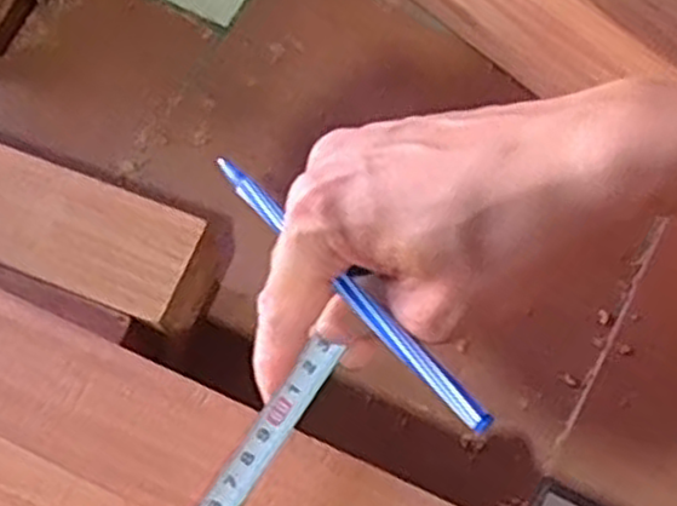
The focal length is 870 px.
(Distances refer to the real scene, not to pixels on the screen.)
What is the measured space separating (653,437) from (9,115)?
0.435 m

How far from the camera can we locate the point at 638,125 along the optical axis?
0.819 ft

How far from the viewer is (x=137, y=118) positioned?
1.830 feet

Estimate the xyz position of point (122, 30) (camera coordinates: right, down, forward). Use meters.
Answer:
(-0.140, -0.144, 0.580)

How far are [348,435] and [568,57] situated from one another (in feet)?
0.818

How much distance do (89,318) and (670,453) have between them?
12.64 inches

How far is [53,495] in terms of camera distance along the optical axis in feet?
1.067

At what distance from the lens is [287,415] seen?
1.066ft

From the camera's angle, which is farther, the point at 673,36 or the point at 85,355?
the point at 673,36

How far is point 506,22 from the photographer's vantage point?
52.0cm

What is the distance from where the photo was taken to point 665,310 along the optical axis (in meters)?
0.506

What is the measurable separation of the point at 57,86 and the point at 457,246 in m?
0.387

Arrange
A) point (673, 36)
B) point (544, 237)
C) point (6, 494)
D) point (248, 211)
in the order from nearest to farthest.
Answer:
point (544, 237) → point (6, 494) → point (673, 36) → point (248, 211)

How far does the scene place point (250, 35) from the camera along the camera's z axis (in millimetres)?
575

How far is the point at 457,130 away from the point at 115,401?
166 mm

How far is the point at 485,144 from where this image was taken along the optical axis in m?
0.262

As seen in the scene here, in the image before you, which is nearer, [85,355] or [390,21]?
[85,355]

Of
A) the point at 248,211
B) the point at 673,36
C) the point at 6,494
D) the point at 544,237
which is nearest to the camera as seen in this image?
the point at 544,237

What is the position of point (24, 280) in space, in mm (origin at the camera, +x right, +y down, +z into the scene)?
(-142, 12, 407)

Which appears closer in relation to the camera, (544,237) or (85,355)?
(544,237)

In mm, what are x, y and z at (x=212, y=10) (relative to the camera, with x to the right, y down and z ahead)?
(-82, -159, 581)

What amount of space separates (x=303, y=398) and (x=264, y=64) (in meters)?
0.300

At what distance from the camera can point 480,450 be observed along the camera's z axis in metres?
0.484
